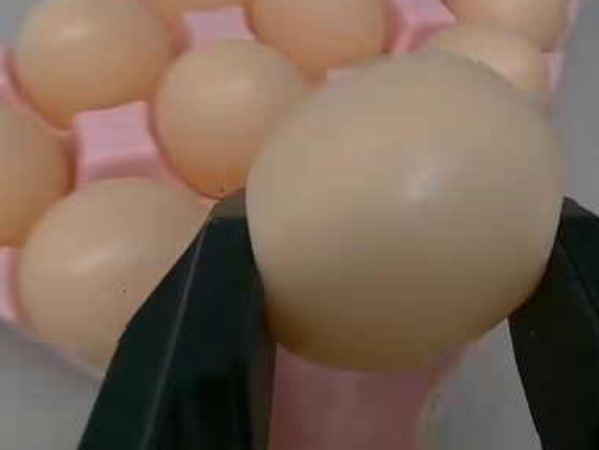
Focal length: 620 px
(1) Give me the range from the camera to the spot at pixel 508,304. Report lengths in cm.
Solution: I'd say 7.7 centimeters.
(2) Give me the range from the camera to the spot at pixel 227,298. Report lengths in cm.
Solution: 7.1 centimeters from the camera.
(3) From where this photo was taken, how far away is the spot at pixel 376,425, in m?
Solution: 0.112 meters from the camera.
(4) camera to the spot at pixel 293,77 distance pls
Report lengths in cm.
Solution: 14.8 centimeters from the camera.
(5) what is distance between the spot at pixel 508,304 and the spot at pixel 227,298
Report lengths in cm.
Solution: About 3.5 centimeters, straight-line.
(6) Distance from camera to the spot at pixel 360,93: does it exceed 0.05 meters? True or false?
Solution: true
